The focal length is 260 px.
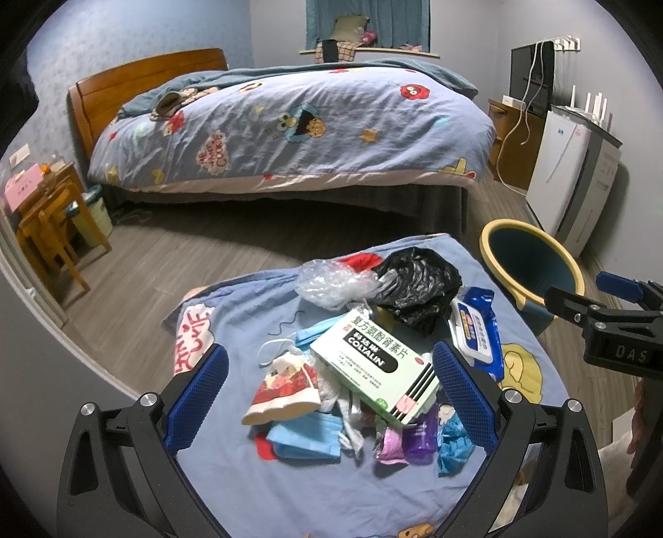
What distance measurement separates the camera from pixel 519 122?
37.46 inches

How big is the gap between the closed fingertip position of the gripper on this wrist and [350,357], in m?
0.13

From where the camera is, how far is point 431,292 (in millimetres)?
302

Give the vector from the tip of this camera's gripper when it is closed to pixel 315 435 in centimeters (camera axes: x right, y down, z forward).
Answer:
(-1.6, 13.0, 9.1)

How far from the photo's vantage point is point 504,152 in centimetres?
112.7

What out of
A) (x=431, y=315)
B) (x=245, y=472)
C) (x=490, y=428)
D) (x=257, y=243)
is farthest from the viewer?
(x=257, y=243)

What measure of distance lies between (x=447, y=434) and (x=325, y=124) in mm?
700

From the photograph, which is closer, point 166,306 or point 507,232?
point 507,232

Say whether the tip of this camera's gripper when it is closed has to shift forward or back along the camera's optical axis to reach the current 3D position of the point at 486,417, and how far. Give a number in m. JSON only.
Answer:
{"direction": "back", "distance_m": 0.070}

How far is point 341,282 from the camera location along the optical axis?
0.35 meters

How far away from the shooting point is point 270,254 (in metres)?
0.81

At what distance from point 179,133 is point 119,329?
2.433 ft

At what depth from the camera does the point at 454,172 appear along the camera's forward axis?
0.45 metres

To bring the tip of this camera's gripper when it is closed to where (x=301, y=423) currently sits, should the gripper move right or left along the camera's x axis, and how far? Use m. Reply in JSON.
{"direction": "left", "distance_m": 0.031}

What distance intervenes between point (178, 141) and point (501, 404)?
1.09 metres

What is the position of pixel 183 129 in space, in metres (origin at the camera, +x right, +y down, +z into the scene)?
(-0.559, -0.544, 0.732)

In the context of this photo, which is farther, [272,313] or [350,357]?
[272,313]

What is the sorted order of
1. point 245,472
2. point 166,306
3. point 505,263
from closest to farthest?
point 245,472
point 505,263
point 166,306

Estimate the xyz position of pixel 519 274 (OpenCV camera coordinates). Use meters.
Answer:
(0.476, 0.002, 0.521)

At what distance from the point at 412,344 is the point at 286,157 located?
0.59 m

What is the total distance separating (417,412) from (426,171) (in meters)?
0.46

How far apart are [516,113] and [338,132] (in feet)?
3.97

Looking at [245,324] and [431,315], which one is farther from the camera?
[245,324]

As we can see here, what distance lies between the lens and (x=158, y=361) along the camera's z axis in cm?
54.1

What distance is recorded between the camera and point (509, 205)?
1.06 meters

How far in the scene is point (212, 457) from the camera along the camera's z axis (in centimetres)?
20.8

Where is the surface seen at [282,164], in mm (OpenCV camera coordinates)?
(-142, -312, 677)
